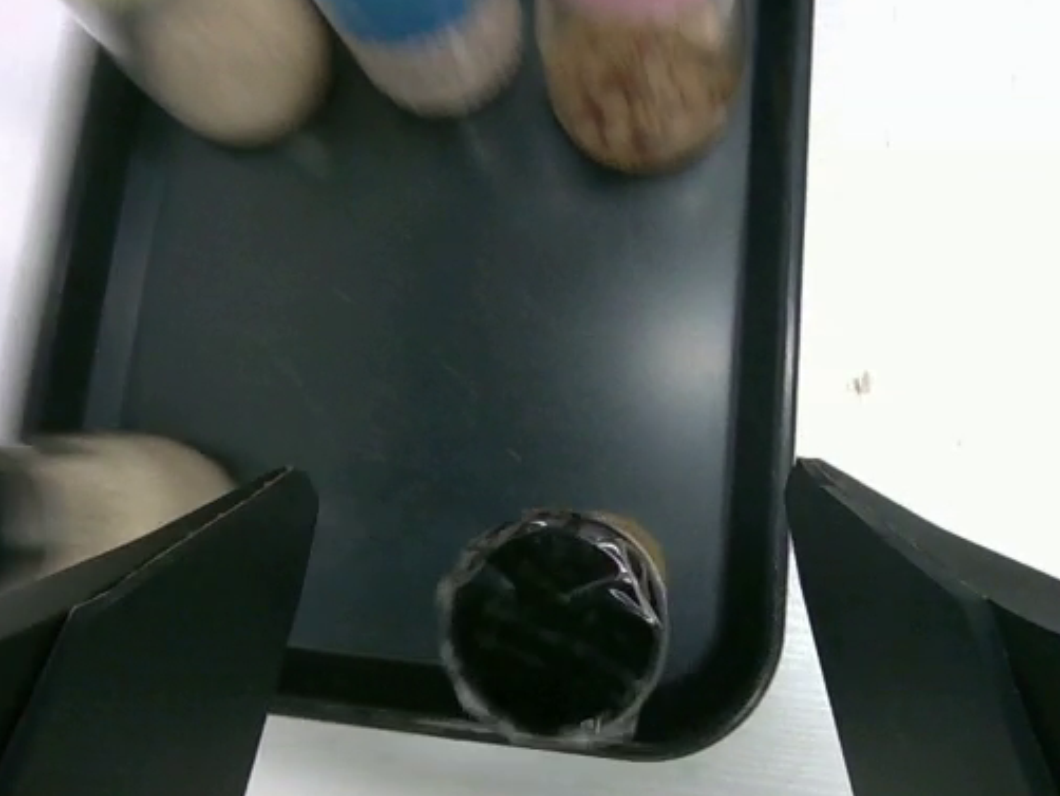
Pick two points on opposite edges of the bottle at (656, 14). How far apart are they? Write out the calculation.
True size ≈ 5.4 cm
Edge pixels: (536, 20), (739, 10)
Apparent size = √((739 - 536)² + (20 - 10)²) = 203 px
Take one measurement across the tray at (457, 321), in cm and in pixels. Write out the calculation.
True size ≈ 23.5 cm
Edge pixels: (51, 282), (795, 314)
Apparent size = √((795 - 51)² + (314 - 282)²) = 745 px
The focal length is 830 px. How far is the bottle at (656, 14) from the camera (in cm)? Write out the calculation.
Distance from the camera = focal length · true size / apparent size = 830 · 5.4 / 203 = 22.1 cm
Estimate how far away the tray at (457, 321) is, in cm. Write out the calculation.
Distance from the camera = focal length · true size / apparent size = 830 · 23.5 / 745 = 26.2 cm
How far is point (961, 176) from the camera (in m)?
0.26
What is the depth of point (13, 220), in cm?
29.1
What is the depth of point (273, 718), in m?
0.25
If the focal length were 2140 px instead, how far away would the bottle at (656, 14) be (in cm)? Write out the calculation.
Distance from the camera = focal length · true size / apparent size = 2140 · 5.4 / 203 = 56.9 cm
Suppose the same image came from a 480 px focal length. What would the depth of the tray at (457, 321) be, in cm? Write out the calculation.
Distance from the camera = focal length · true size / apparent size = 480 · 23.5 / 745 = 15.1 cm
